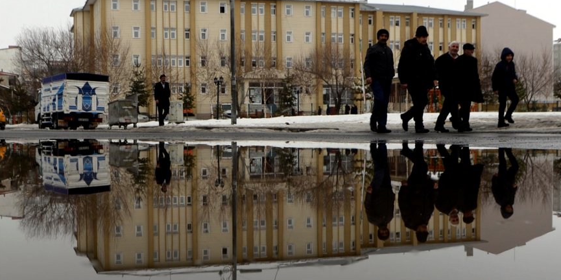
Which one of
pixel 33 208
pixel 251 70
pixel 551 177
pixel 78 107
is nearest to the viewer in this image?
pixel 33 208

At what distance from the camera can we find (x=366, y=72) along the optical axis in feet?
40.6

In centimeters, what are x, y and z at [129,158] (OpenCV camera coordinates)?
(-191, 23, 741)

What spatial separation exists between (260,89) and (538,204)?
64658mm

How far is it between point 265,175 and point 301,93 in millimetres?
64836

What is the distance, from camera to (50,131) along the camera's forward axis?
2553 centimetres

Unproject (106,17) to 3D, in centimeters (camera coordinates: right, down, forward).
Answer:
(-2010, -1413, 6785)

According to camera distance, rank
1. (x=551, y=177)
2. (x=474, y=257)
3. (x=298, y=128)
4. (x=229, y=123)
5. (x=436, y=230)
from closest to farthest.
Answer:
1. (x=474, y=257)
2. (x=436, y=230)
3. (x=551, y=177)
4. (x=298, y=128)
5. (x=229, y=123)

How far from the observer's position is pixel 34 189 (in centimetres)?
429

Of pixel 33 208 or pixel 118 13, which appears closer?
pixel 33 208

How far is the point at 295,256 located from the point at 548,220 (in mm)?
1407

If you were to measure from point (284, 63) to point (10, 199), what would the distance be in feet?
234

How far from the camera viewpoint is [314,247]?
7.67 feet

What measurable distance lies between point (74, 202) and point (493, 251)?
2.44 m

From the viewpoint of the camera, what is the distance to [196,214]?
3.13m

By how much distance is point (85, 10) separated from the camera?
252 feet

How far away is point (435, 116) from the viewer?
64.2ft

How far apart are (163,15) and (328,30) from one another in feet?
68.7

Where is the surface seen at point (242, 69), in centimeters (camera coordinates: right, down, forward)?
(-414, -762, 6354)

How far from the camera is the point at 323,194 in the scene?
388 centimetres

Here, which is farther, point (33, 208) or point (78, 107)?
point (78, 107)

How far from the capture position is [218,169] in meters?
5.75

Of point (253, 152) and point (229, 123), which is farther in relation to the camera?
point (229, 123)
